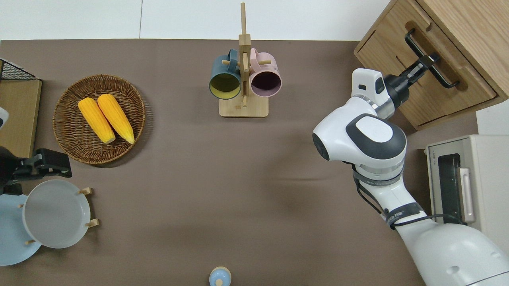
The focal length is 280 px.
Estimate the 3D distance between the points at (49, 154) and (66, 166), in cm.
3.6
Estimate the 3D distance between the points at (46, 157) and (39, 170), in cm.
4.8
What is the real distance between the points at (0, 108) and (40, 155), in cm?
9.4
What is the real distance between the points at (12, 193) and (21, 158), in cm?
11.6
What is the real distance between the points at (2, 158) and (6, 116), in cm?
6.7
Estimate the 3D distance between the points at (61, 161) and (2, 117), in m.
0.131
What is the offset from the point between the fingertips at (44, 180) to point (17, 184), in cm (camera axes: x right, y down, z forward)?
-4.1, 0.6, -1.1
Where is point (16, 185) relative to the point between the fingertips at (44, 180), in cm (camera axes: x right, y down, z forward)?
-4.1, 0.7, -1.3
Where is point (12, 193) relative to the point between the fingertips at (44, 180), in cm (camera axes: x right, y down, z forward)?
-3.5, 1.8, -2.9
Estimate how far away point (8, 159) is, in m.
0.399
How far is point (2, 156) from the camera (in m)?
0.391
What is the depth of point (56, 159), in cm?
45.5
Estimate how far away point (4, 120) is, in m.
0.366
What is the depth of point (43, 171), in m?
0.460
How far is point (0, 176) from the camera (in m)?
0.387
